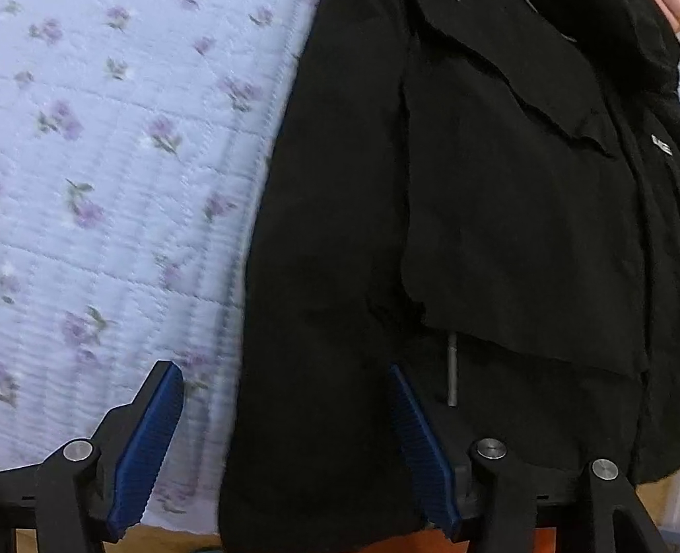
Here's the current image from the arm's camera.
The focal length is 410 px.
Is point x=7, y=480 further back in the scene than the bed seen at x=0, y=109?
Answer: no
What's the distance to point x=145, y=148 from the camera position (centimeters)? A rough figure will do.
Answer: about 13 centimeters
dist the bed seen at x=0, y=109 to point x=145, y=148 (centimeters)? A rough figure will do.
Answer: about 7 centimeters
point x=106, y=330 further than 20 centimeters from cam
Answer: no
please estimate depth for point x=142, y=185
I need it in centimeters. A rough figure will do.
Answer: about 13 centimeters
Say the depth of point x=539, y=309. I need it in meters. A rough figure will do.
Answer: about 0.16 meters
